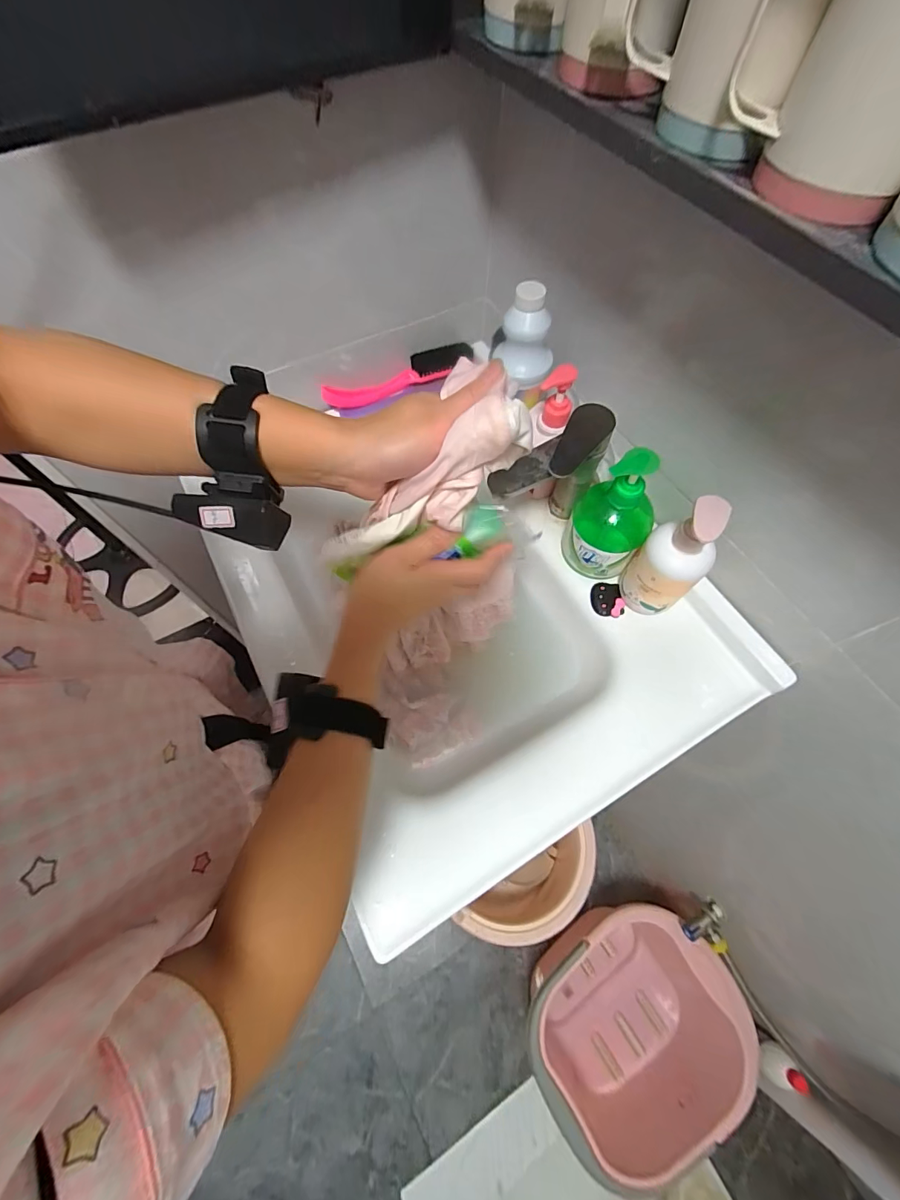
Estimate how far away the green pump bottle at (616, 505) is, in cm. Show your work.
Endpoints: (659, 456), (572, 569)
Physical size ≈ 14.7 cm
Apparent size = √((659 − 572)² + (569 − 456)²) = 143 px
Focal length ≈ 440 px
Distance from the camera = focal length × physical size / apparent size = 440 × 14.7 / 143 = 45.2 cm
